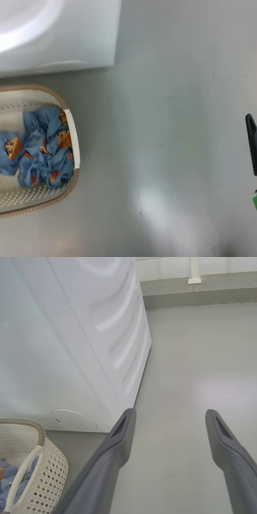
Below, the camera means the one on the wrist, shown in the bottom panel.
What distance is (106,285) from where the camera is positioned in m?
0.346

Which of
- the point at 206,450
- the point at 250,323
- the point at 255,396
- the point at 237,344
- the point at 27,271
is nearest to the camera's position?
the point at 27,271

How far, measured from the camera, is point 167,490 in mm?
340

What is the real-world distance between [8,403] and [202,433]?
442 mm

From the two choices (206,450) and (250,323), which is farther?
(250,323)

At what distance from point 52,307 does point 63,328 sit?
0.029m

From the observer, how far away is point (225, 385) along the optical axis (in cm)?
45.3

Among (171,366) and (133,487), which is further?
(171,366)

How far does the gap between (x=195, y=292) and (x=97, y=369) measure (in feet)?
2.235

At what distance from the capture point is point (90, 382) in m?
0.313

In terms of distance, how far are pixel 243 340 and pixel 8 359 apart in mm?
646

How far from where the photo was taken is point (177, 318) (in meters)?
0.763

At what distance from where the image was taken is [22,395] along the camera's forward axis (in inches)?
15.53

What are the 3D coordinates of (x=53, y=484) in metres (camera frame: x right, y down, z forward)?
(-0.147, 0.199, 0.379)

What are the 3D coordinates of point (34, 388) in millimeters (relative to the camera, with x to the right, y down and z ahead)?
(-172, 6, 362)

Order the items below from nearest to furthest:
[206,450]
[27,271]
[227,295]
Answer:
[27,271] → [206,450] → [227,295]

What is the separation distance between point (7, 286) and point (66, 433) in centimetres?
38.9

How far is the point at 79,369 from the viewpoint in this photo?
0.952ft

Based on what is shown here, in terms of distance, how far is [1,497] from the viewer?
0.362 meters

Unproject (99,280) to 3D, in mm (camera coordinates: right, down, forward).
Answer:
(-50, -187, 323)

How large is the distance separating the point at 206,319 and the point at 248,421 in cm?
50.0

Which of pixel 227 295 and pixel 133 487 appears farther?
pixel 227 295

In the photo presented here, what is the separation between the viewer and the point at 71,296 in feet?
0.863
